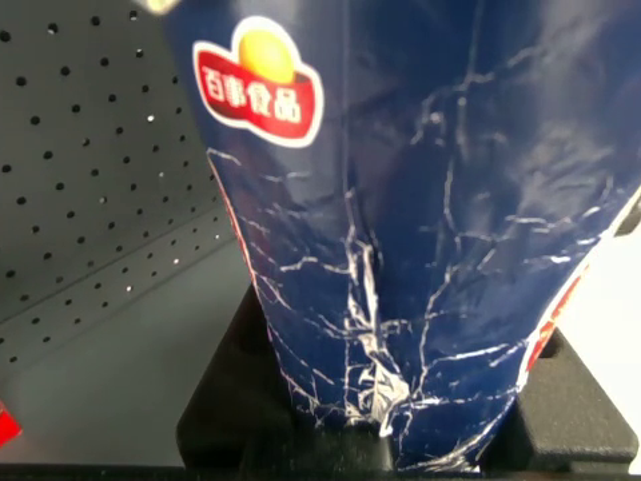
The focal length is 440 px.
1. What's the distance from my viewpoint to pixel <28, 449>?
310 mm.
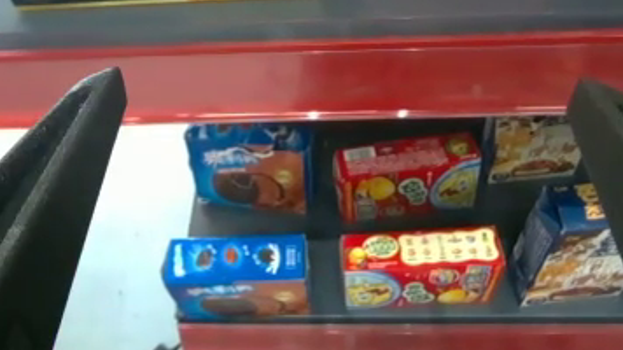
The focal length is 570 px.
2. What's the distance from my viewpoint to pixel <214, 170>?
574 mm.
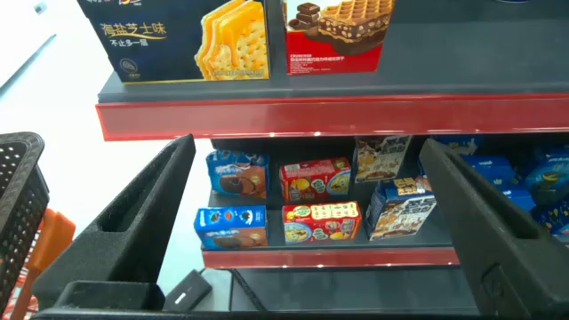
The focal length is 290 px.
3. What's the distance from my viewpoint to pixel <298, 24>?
267 mm.
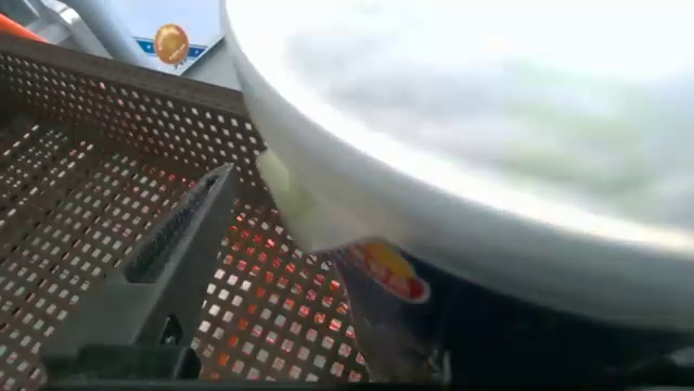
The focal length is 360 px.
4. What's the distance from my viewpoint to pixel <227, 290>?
244 mm.
